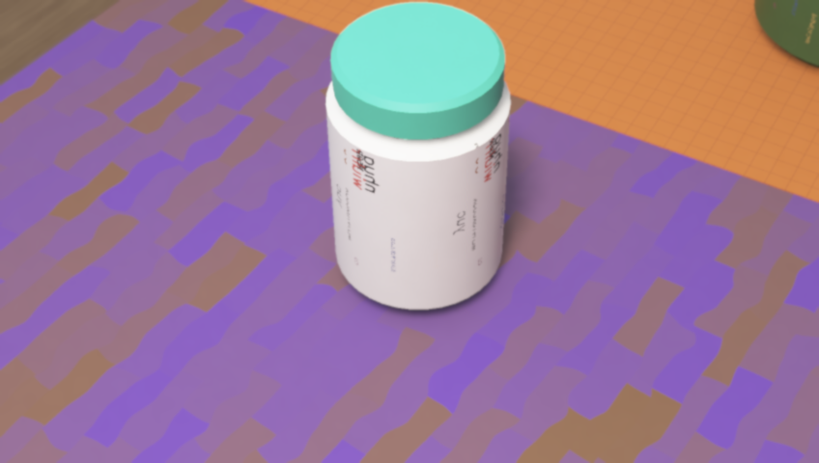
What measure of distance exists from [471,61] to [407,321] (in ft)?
0.336

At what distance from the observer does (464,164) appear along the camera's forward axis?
17.65 inches

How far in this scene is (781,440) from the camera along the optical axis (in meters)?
0.460

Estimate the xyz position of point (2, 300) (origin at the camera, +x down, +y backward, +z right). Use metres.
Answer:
(0.025, -0.505, -0.146)

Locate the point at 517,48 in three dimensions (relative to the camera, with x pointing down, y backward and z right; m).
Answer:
(-0.079, -0.604, 0.046)

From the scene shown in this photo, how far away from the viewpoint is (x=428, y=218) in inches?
18.14

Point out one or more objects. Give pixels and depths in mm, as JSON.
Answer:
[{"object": "jar", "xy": [418, 153], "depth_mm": 442}]

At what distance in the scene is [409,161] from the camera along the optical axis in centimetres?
44.3

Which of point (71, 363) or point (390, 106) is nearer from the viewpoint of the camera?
point (390, 106)

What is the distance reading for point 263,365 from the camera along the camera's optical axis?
48.4 centimetres

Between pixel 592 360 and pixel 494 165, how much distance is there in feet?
0.257

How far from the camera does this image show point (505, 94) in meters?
0.463

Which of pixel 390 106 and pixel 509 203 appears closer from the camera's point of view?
pixel 390 106

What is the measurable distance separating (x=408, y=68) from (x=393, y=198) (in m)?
0.043

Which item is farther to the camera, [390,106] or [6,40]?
[6,40]

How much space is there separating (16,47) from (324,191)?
1316 millimetres

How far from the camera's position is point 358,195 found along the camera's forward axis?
1.520ft

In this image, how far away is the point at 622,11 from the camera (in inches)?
24.48
